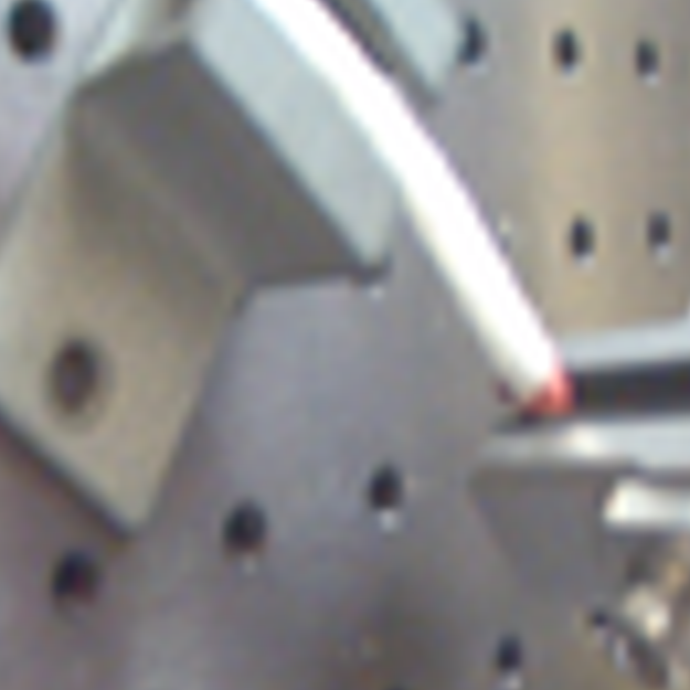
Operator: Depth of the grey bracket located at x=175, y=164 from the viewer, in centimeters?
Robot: 12.7 cm.
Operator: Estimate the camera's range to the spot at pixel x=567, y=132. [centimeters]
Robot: 19.1 cm.
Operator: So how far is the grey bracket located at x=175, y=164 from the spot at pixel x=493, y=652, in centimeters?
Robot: 8.5 cm.
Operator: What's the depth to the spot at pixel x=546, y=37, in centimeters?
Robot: 18.8 cm.
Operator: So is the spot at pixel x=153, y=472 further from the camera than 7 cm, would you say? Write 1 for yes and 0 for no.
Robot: 1
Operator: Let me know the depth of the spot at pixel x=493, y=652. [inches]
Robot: 7.0 in.
